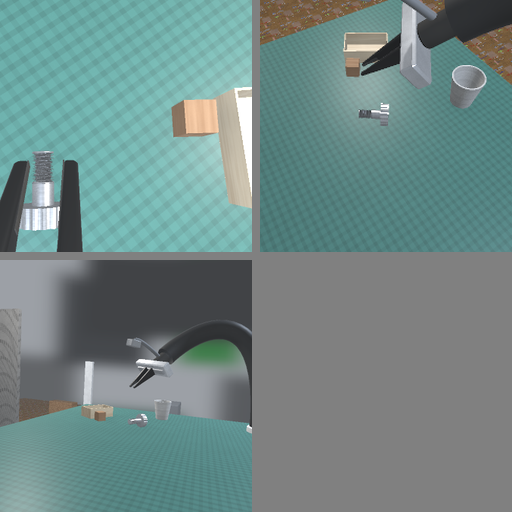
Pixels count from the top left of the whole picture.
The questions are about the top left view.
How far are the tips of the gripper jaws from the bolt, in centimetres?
About 11.3 cm

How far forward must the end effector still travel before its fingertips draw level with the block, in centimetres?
About 10.6 cm

